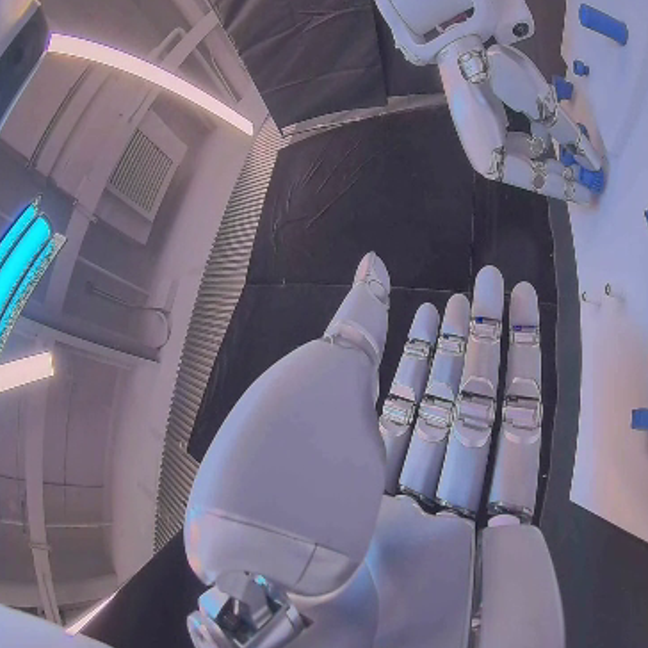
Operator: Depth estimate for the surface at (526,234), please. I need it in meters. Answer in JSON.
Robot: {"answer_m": 0.558}
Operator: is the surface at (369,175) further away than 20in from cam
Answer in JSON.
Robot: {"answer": true}
